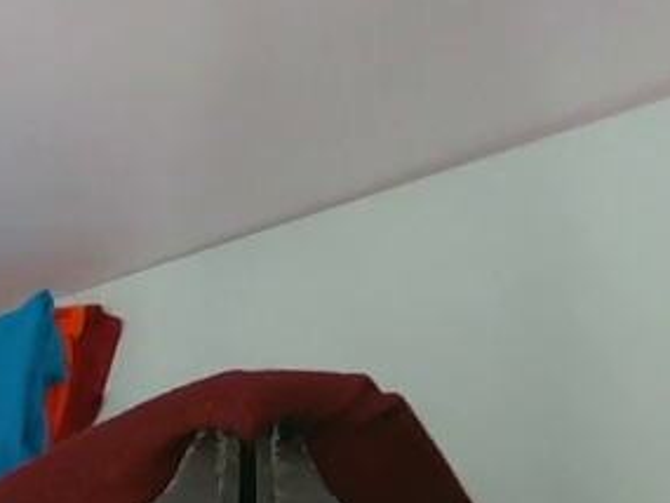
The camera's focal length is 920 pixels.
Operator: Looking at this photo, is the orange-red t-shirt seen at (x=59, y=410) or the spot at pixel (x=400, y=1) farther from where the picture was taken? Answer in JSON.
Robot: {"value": "orange-red t-shirt seen at (x=59, y=410)"}
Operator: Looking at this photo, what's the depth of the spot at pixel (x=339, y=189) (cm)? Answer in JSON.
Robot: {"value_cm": 87.6}
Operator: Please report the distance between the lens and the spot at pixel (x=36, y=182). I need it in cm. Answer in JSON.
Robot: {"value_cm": 85.1}
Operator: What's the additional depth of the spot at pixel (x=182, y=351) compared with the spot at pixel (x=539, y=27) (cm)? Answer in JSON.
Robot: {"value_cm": 16.3}
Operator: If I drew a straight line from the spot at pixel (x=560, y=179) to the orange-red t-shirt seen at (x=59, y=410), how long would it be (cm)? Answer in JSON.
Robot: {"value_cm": 51.2}
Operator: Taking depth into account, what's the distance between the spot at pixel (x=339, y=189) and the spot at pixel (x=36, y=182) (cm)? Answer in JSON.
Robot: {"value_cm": 28.8}
